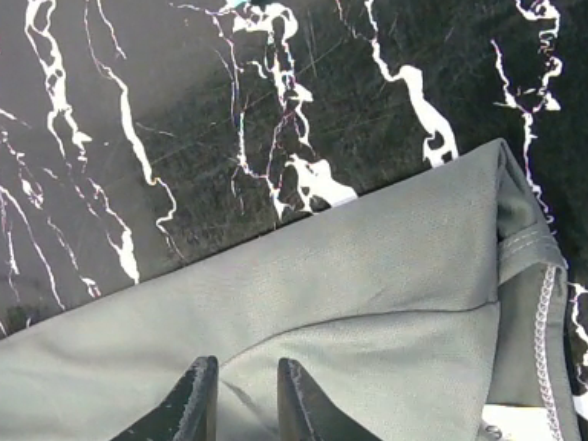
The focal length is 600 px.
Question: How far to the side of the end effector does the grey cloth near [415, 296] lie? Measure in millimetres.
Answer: 68 millimeters to the right

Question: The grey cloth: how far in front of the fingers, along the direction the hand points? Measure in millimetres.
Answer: Approximately 72 millimeters

